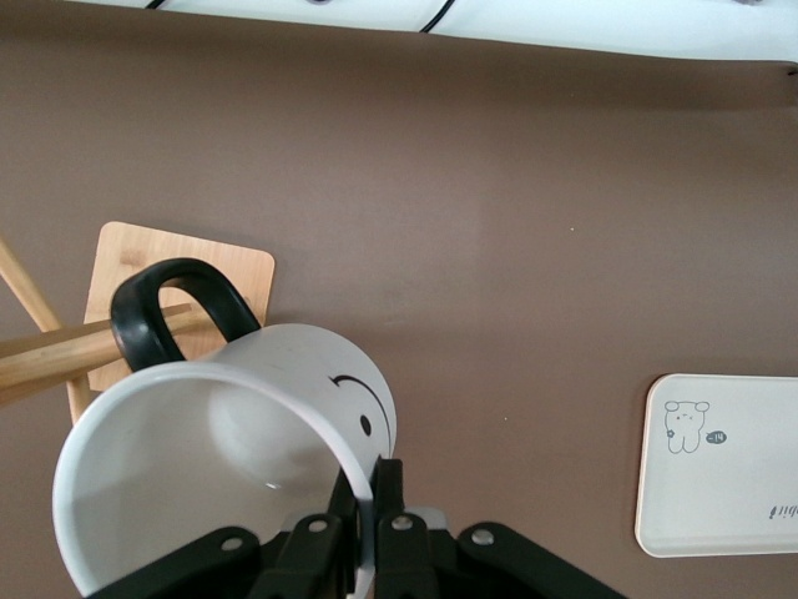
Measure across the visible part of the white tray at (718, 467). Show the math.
Real span: about 22.1 cm
Edge pixels: (716, 376), (716, 554)
Apparent span = 554 - 376 = 178 px
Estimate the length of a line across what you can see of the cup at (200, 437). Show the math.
Real span: about 9.0 cm
Edge pixels: (82, 417), (373, 466)
Apparent span = sqrt((373 - 82)^2 + (466 - 417)^2) = 295 px
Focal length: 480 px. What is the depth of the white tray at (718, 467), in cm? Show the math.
Depth = focal length * real span / apparent span = 480 * 22.1 / 178 = 59.6 cm
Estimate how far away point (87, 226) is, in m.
0.450
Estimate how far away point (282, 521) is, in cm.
21.0
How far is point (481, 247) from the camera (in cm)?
51.5
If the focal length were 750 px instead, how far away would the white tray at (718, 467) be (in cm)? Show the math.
Depth = focal length * real span / apparent span = 750 * 22.1 / 178 = 93.1 cm
